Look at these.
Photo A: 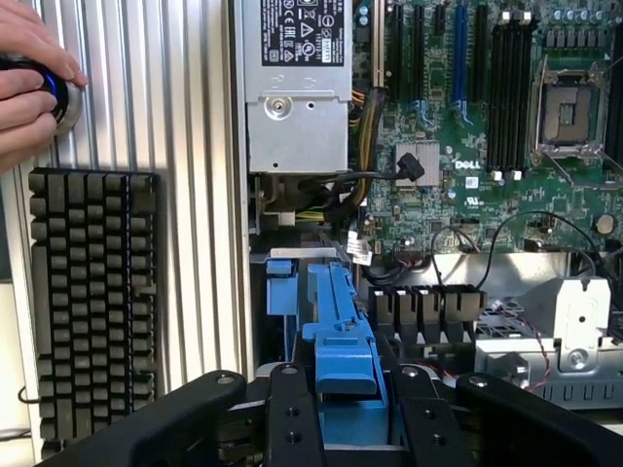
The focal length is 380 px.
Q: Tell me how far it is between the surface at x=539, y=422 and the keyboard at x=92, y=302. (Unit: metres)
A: 0.411 m
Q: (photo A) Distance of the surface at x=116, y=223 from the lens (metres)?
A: 0.379 m
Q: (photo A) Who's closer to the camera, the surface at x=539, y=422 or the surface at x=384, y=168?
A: the surface at x=539, y=422
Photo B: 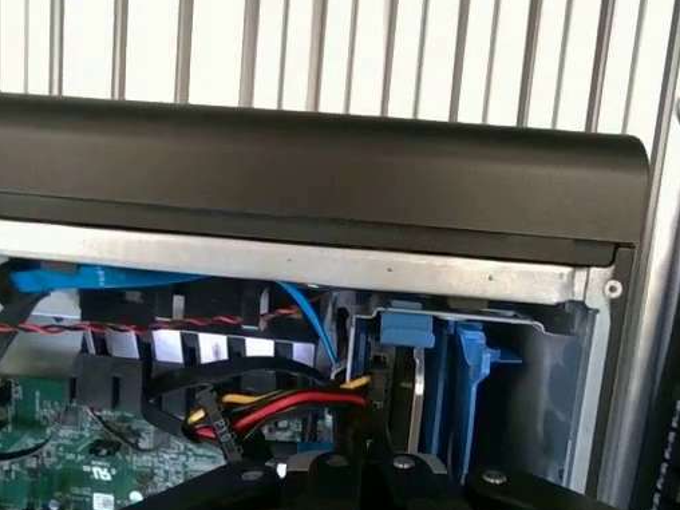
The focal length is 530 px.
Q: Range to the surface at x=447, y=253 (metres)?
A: 0.150 m
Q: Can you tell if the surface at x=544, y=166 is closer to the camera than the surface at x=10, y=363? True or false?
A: true
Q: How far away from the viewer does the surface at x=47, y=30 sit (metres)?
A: 0.318 m
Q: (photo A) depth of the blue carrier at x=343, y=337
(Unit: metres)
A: 0.125 m
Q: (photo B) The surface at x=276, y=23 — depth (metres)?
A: 0.315 m
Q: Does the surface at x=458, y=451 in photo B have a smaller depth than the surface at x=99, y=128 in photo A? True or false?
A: true
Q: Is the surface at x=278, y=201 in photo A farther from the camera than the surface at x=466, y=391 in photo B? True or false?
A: true
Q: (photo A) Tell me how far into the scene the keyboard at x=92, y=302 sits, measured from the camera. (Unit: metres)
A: 0.390 m
